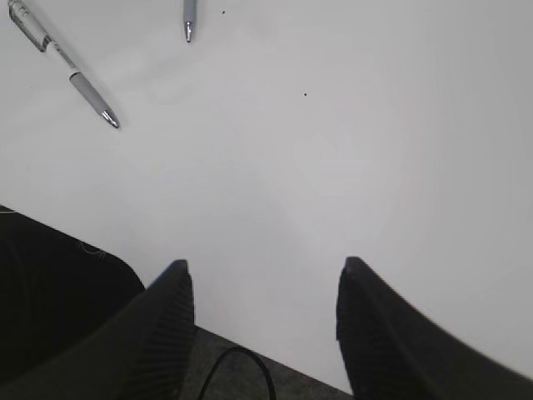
TCP to the grey pen located at (21, 16) along tool axis: 28.4 centimetres
pre-approach fingertip alignment for the grey pen located at (21, 16): left by 20.1 centimetres / up by 5.9 centimetres
